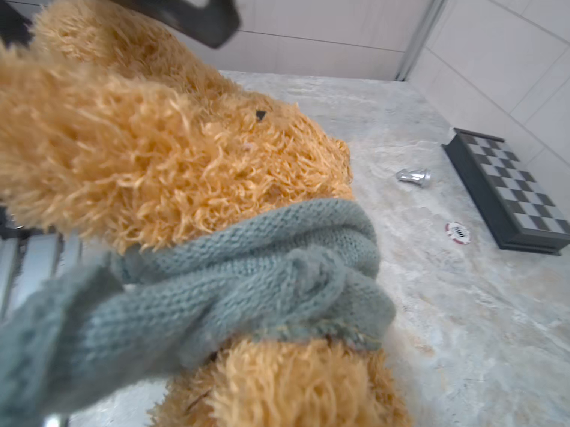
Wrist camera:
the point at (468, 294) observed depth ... 31.4 cm
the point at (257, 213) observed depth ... 7.7 cm
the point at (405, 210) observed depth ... 39.0 cm
